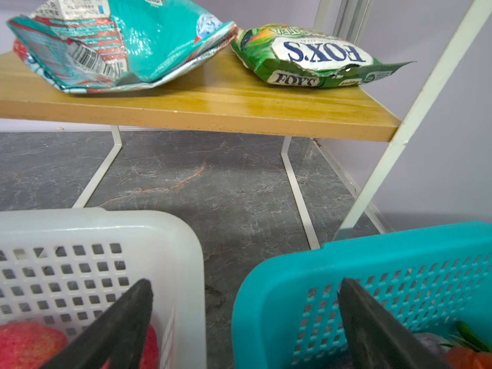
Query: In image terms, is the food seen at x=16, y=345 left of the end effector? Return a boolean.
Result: True
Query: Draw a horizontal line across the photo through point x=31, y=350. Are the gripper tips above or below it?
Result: Above.
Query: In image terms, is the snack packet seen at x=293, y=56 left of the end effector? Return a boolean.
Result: False
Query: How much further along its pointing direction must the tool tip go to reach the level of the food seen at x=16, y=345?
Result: Approximately 6 millimeters.
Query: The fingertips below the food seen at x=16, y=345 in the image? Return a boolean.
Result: False.
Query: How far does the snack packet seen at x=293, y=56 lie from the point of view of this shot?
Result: Approximately 156 millimeters.
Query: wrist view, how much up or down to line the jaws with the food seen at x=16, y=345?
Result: Down by 48 millimeters.
